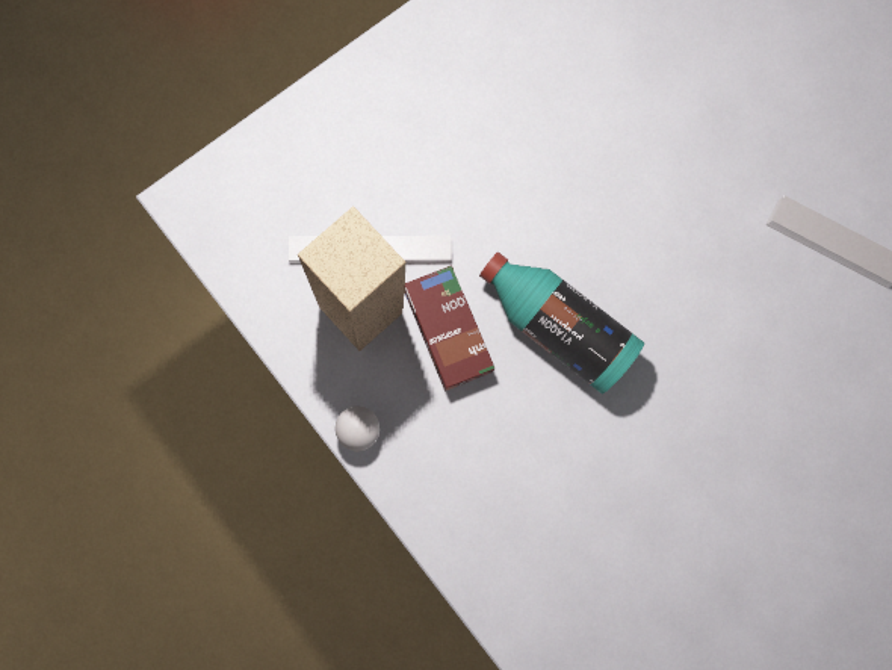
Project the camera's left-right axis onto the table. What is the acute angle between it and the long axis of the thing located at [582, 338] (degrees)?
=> 38
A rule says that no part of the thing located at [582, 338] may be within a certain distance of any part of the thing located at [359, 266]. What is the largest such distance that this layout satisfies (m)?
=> 0.08
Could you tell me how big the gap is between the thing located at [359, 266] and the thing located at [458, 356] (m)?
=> 0.01
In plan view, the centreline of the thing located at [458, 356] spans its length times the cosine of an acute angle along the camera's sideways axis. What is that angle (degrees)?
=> 68
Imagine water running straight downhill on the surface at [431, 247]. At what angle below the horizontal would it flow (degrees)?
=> 0
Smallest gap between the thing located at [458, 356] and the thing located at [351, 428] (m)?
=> 0.07
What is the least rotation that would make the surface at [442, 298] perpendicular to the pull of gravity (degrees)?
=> 0
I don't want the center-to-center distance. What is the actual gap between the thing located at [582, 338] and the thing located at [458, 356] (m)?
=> 0.02
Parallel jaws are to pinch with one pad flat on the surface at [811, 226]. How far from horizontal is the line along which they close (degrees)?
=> 90
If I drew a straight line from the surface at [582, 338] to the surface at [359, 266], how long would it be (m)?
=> 0.24
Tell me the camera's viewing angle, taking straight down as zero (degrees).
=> 11
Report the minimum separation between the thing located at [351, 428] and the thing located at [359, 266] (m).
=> 0.06
